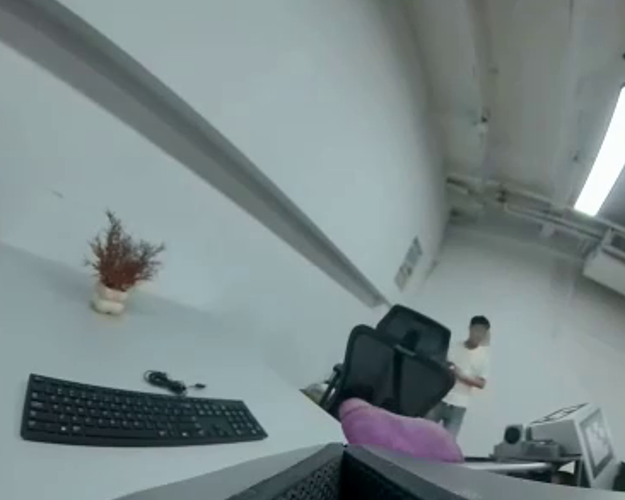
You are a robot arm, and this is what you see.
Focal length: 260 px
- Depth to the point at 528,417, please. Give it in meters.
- roughly 1.770 m
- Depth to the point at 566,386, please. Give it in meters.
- roughly 1.715 m
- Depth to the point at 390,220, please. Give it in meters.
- roughly 2.130 m
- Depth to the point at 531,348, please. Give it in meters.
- roughly 2.102 m
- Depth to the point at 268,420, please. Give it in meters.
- roughly 0.536 m
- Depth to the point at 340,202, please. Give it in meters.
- roughly 1.638 m
